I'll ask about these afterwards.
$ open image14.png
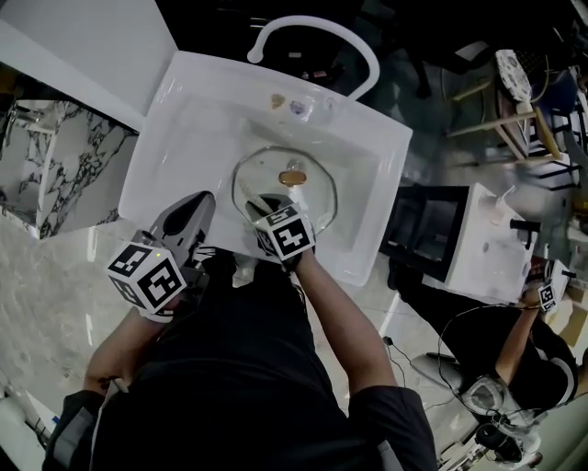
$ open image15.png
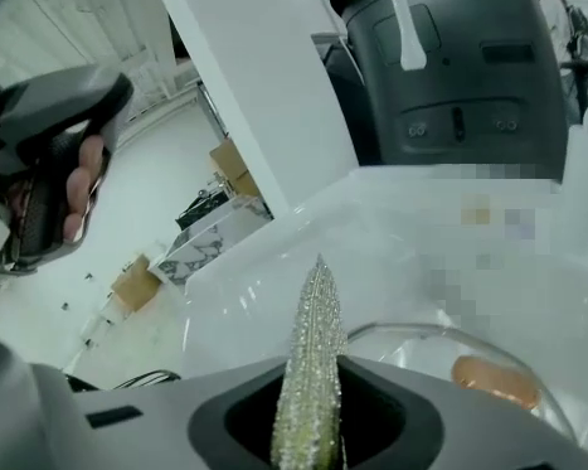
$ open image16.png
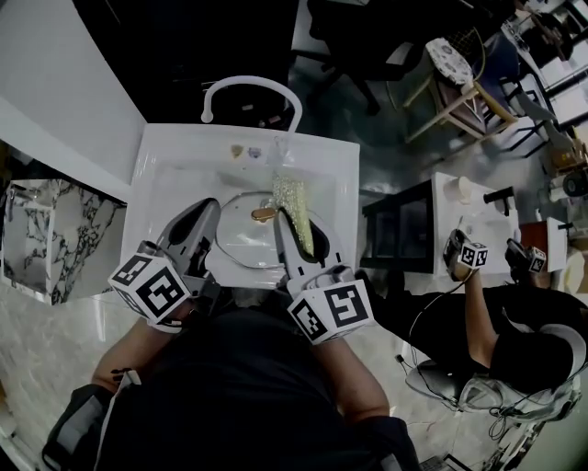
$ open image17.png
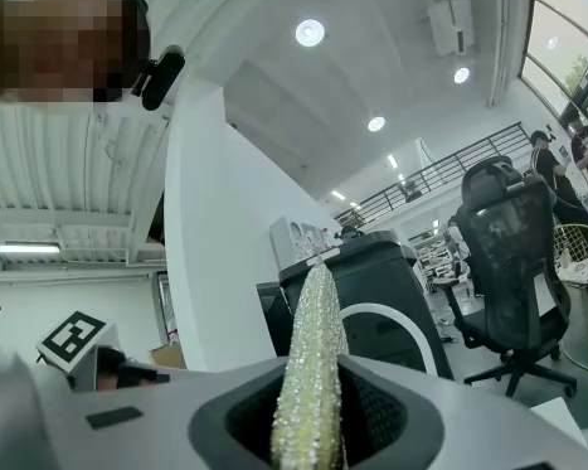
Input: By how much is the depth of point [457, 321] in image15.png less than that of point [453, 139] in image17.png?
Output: 404.1 cm.
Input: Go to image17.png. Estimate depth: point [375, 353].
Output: 54.3 cm.
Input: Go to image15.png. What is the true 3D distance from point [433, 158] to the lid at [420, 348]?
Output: 51.7 cm.
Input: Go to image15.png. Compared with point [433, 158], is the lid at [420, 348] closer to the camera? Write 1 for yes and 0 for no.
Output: 1
